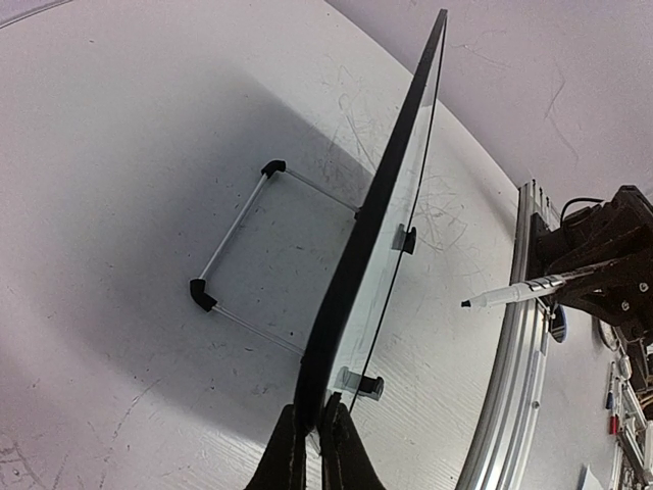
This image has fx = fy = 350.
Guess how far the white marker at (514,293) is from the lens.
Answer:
Approx. 6.6 in
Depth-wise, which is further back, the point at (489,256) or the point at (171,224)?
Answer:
The point at (489,256)
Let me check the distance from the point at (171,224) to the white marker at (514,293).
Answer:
Approx. 9.6 in
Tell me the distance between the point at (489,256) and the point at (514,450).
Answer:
Approx. 10.7 in
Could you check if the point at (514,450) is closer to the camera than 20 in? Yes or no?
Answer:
Yes
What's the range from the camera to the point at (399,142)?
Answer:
Approx. 4.0 in
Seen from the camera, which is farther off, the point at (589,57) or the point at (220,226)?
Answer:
The point at (589,57)
